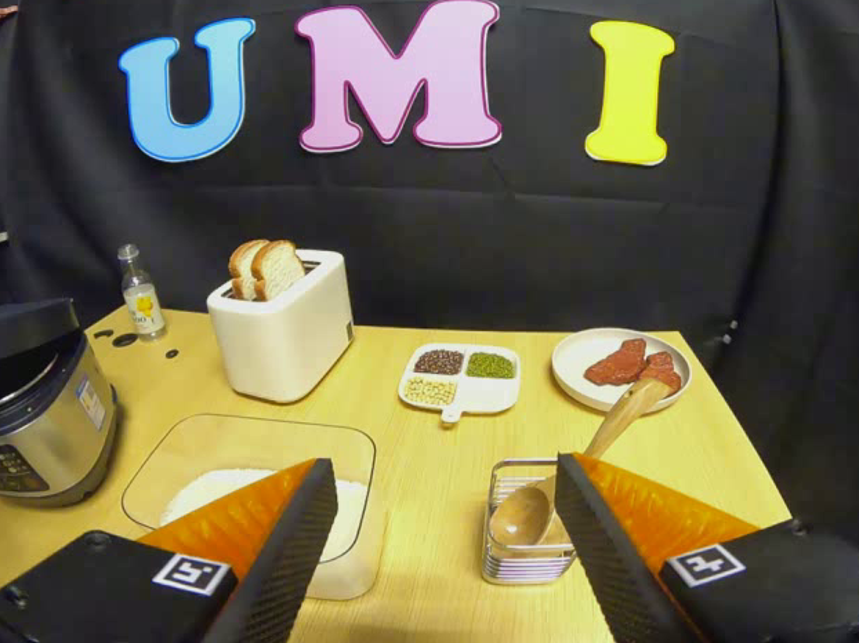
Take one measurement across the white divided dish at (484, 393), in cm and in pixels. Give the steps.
Actual size ≈ 16.8 cm
Edge pixels: (397, 384), (519, 384)
Apparent size = 519 − 397 = 122 px
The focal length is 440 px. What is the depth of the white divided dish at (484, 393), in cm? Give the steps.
Distance = focal length × actual size ÷ apparent size = 440 × 16.8 ÷ 122 = 60.6 cm
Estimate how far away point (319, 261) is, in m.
0.655
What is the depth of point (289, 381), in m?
0.542
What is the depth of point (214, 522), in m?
0.089
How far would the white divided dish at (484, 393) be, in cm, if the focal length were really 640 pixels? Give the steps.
Distance = focal length × actual size ÷ apparent size = 640 × 16.8 ÷ 122 = 88.1 cm
